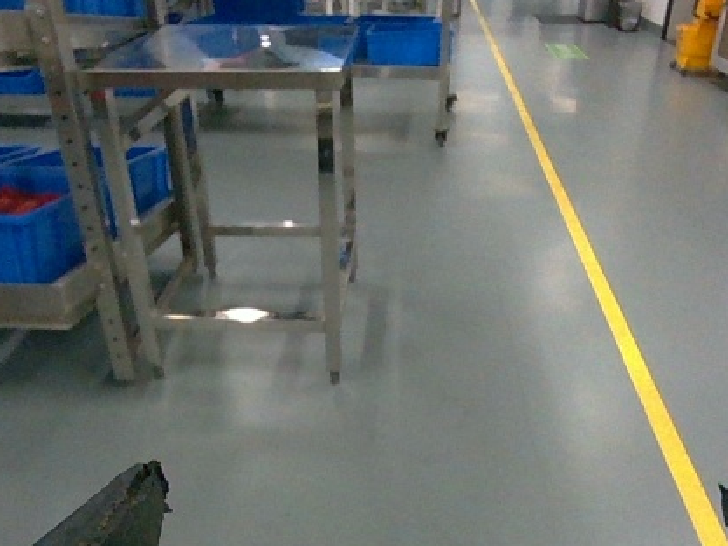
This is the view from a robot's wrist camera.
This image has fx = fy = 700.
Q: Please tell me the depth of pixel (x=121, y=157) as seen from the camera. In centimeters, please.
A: 154.9 cm
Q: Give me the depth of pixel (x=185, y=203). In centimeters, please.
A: 219.8 cm
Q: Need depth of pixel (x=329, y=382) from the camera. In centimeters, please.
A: 179.5 cm
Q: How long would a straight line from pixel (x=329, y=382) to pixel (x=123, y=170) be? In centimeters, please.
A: 70.9 cm
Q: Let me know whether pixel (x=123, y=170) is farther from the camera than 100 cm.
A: yes
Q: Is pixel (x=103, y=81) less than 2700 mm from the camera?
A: yes
